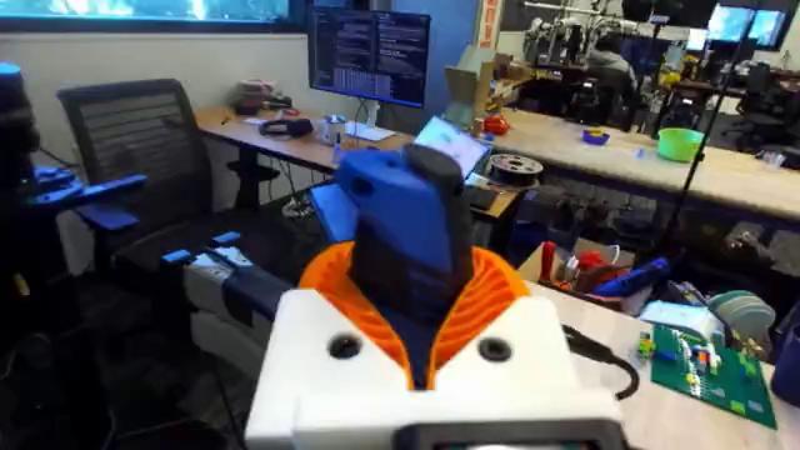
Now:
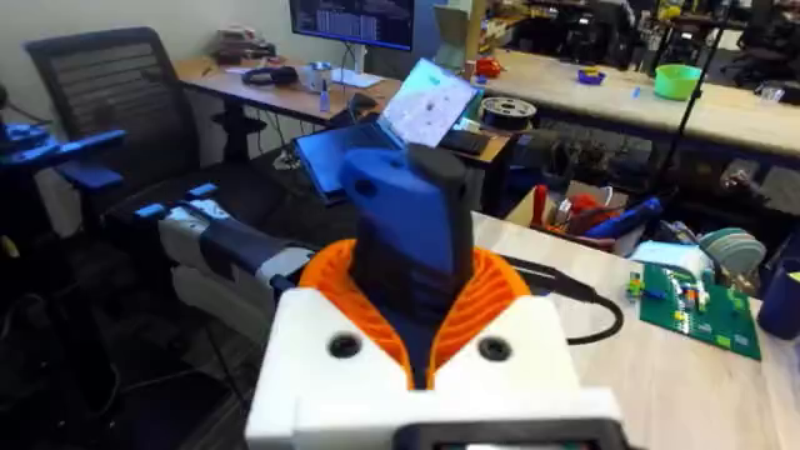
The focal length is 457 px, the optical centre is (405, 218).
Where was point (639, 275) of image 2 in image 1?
[649, 335]
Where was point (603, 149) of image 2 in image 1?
[607, 206]
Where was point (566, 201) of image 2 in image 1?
[574, 258]
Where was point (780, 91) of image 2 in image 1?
[781, 157]
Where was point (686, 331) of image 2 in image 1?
[699, 395]
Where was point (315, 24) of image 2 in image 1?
[332, 80]
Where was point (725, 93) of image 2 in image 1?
[727, 156]
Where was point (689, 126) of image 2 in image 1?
[692, 187]
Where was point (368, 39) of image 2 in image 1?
[381, 96]
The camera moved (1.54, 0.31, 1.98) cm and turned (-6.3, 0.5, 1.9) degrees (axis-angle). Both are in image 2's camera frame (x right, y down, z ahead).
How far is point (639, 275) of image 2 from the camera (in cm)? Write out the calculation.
In image 1: (649, 335)
Lens distortion: small
With the camera's turn undone = (649, 335) rotated by (6.3, -0.5, -1.9) degrees = (642, 275)
Disparity in x = 642 - 639 = 3 px, too small to triangulate
Depth ≈ 77.8 cm
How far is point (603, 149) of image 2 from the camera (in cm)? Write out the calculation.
In image 1: (607, 206)
Lens distortion: small
With the camera's turn undone = (607, 206) rotated by (6.3, -0.5, -1.9) degrees = (603, 149)
Disparity in x = 603 - 603 = 0 px, too small to triangulate
Depth ≈ 302.9 cm
